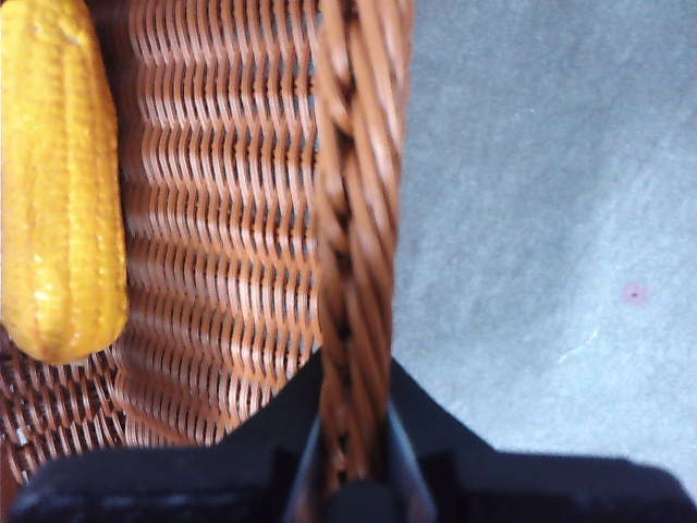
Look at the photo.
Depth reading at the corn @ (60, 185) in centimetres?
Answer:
The corn @ (60, 185) is at a depth of 18.9 centimetres.
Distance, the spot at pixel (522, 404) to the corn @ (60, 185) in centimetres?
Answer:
The actual distance between the spot at pixel (522, 404) and the corn @ (60, 185) is close to 23.6 centimetres.
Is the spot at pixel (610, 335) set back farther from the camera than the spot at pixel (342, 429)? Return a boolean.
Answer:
True
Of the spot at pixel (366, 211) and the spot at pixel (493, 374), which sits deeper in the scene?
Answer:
Comparing how far the spot at pixel (366, 211) and the spot at pixel (493, 374) are from the camera, the farther is the spot at pixel (493, 374).
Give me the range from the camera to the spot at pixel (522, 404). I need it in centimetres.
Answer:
The spot at pixel (522, 404) is at a depth of 25.8 centimetres.
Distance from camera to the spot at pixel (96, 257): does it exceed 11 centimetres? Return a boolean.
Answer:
True
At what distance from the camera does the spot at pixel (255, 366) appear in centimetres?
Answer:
Measured from the camera, the spot at pixel (255, 366) is 18.9 centimetres away.
